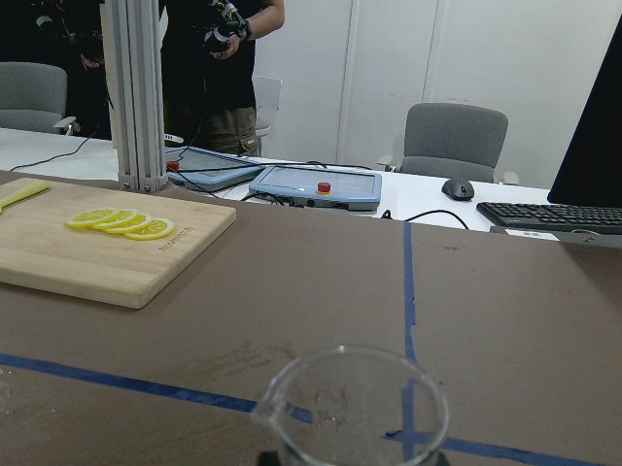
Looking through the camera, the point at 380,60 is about 2334 millimetres away.
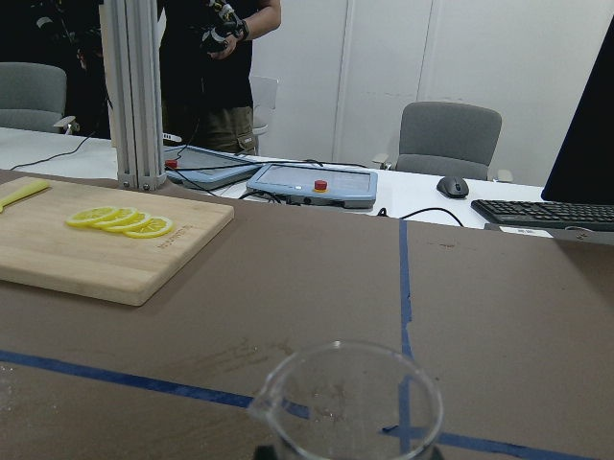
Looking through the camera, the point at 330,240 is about 565 millimetres away.
